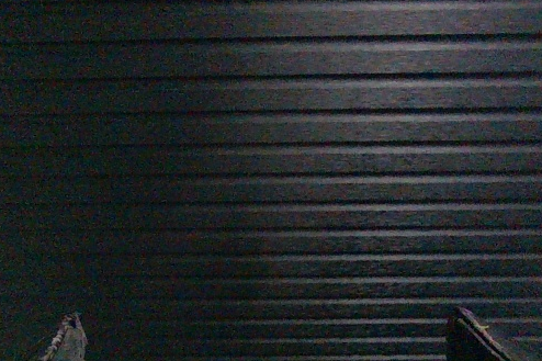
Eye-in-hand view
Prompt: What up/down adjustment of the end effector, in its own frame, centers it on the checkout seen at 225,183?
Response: 5.6 centimetres down.

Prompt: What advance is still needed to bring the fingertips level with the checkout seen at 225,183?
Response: 21.2 centimetres.

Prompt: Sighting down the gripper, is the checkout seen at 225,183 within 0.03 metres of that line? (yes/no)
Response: No.

